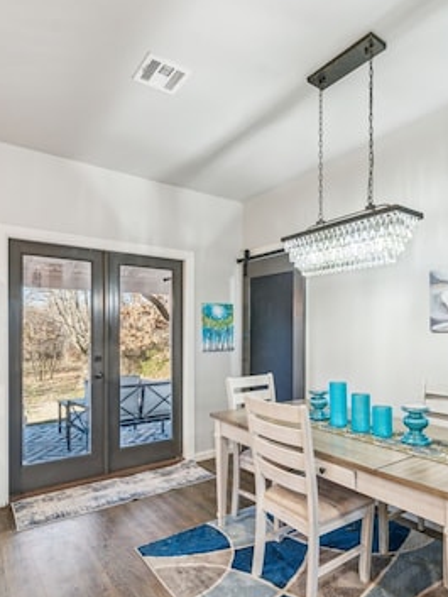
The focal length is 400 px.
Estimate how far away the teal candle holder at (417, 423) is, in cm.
199.7
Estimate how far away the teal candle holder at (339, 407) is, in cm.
237.3
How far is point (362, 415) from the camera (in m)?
2.254
